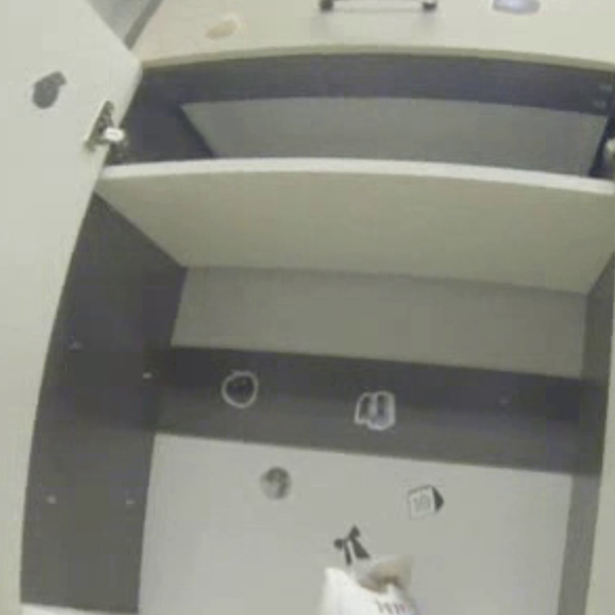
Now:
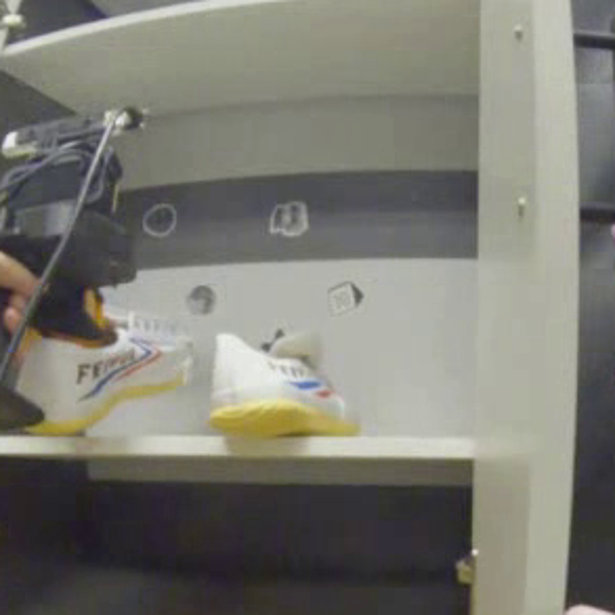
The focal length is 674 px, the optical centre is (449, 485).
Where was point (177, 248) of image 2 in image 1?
[255, 423]
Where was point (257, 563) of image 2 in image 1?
out of view
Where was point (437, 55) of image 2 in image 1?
[550, 249]
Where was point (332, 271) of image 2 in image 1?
[414, 472]
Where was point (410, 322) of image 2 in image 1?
[491, 530]
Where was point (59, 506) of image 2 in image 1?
out of view
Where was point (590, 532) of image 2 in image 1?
out of view
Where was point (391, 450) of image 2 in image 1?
out of view
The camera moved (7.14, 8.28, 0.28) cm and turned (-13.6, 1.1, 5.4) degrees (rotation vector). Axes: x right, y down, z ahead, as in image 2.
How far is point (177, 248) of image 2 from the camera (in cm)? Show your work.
Match in image 1: (255, 423)
Lens distortion: too large to triangulate
Depth by eye ≈ 71.0 cm
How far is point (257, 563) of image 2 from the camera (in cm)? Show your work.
Match in image 1: out of view, so can't triangulate
Depth by eye ≈ 77.1 cm
